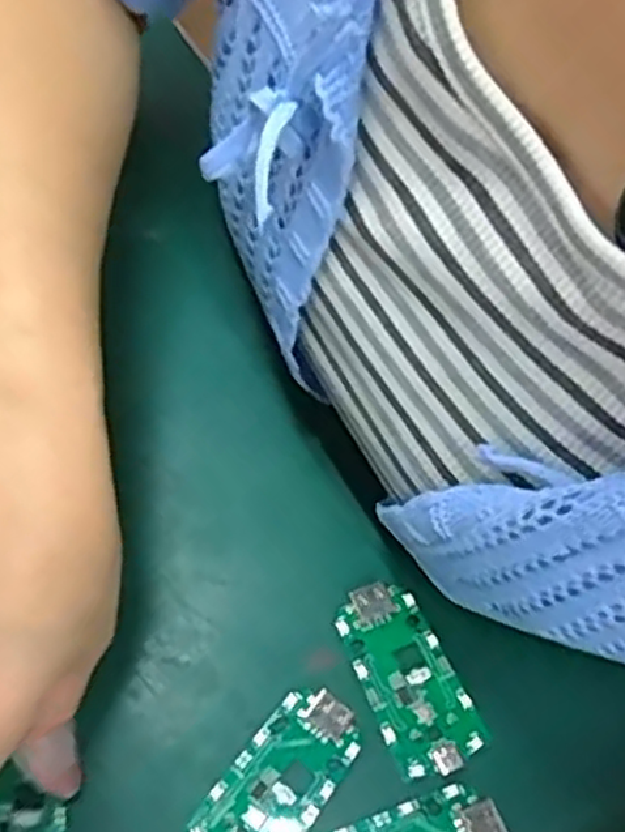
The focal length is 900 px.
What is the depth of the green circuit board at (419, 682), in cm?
29.8
